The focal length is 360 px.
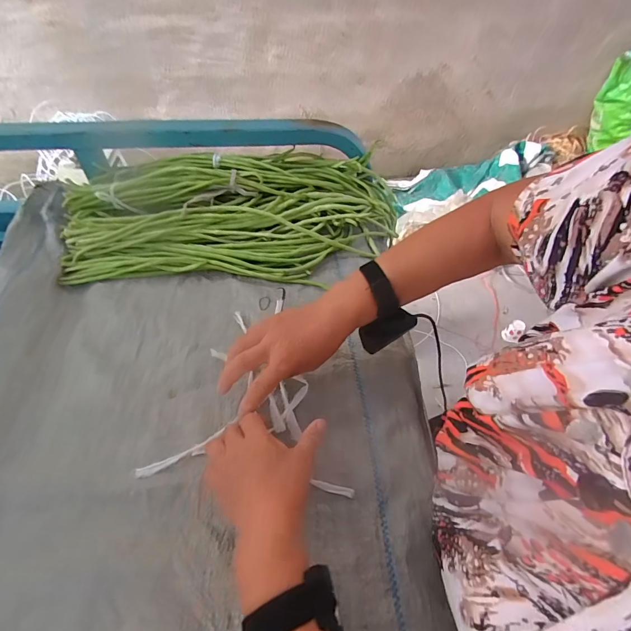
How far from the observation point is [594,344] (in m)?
0.22

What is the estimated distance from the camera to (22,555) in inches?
14.04

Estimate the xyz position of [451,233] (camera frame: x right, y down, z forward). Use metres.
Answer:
(0.145, -0.087, 0.388)

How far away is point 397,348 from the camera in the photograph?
1.598ft

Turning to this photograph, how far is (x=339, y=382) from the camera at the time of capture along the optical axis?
17.86 inches

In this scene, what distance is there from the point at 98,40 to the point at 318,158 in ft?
5.05

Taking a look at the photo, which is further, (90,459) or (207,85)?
(207,85)

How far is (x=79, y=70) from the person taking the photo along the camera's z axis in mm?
1620

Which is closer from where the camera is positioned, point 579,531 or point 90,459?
point 579,531

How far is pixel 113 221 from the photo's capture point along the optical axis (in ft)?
1.95

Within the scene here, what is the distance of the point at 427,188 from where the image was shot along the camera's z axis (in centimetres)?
214.3

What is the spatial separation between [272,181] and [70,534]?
545mm

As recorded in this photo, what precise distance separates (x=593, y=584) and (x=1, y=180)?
253.5 centimetres

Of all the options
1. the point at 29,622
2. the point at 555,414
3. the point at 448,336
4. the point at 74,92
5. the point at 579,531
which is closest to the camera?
the point at 579,531

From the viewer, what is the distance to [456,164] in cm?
232.1

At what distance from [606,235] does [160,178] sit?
60.4cm

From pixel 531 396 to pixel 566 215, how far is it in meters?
0.15

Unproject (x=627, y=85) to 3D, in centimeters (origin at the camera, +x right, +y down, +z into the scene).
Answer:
(154.1, -113.2, 179.9)

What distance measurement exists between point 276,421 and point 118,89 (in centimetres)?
195.2

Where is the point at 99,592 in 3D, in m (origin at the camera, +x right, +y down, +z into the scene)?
(-0.198, 0.254, 0.335)

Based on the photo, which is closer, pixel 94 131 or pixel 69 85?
pixel 94 131

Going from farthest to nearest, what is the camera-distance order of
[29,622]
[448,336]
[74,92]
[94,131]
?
[74,92], [448,336], [94,131], [29,622]

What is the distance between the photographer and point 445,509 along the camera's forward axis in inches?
12.20
